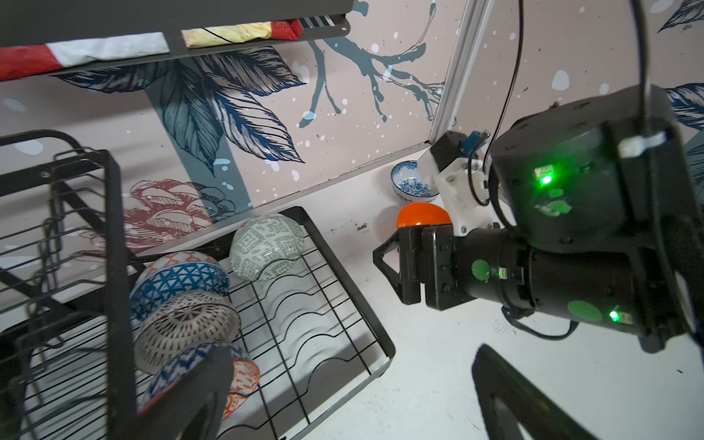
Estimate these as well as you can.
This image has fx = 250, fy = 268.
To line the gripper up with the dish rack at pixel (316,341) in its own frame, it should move 51 mm left and 240 mm down.
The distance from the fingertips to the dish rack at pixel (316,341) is 311 mm.
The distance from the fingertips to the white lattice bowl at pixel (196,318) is 284 mm.
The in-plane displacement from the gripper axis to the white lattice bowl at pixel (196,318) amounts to 186 mm left and 151 mm down.
